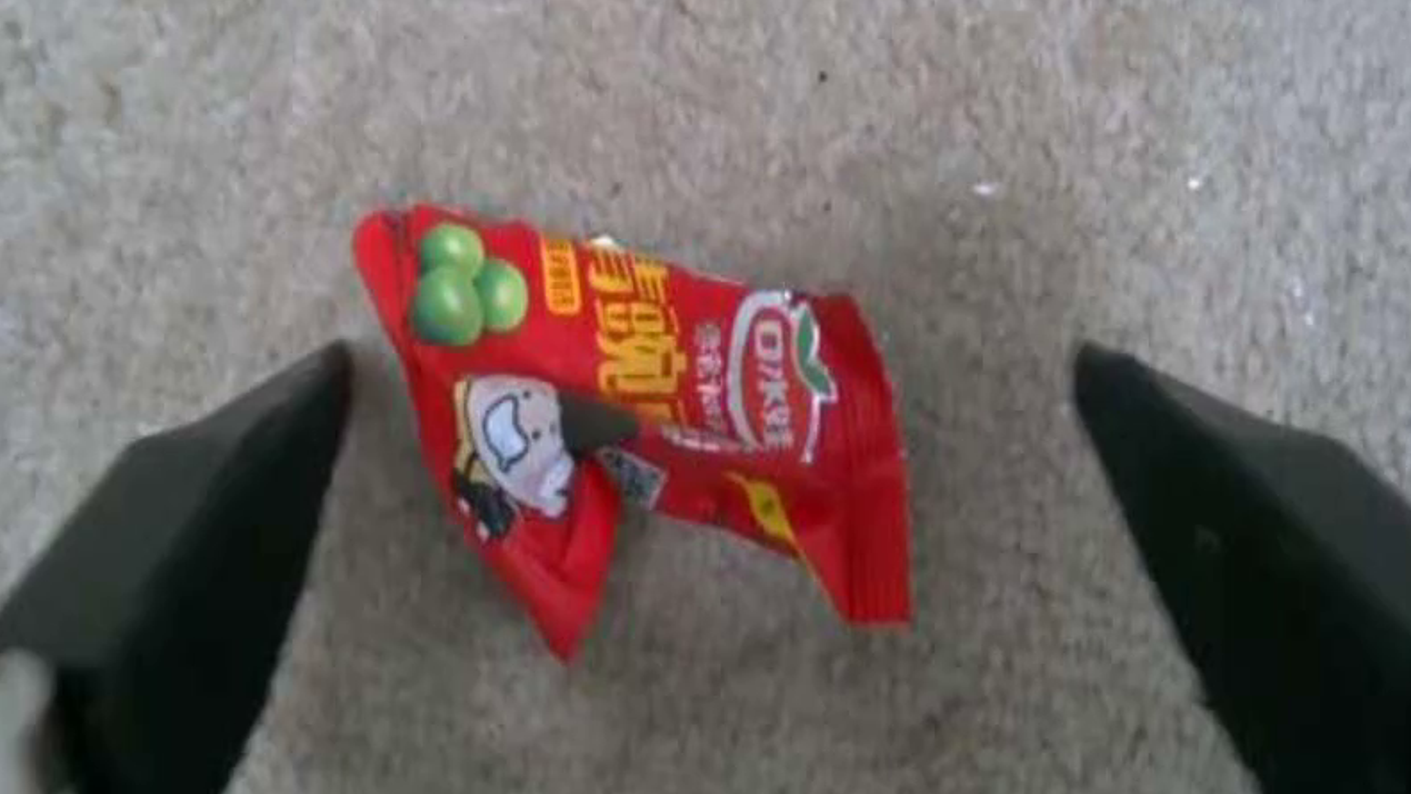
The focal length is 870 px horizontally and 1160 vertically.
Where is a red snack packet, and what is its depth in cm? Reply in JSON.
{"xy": [591, 379], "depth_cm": 11.5}
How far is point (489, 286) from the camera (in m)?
0.115
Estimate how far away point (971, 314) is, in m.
0.134
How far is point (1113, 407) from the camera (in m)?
0.114
